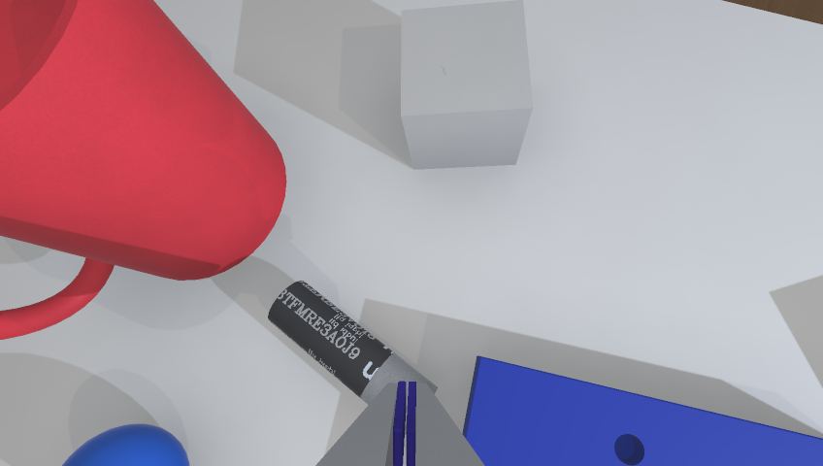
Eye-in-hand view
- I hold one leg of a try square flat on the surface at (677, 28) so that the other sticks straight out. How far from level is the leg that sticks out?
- 90°.
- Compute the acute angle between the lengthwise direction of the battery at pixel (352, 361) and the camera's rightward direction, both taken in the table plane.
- 37°.
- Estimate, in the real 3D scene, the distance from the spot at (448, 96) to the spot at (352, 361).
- 10.3 cm.
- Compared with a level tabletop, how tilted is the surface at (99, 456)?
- 40°.
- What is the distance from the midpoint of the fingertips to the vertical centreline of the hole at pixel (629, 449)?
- 7.0 cm.
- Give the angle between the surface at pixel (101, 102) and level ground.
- 90°.
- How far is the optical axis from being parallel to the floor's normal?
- 17°.
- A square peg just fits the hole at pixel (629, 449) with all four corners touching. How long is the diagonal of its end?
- 0.9 cm.
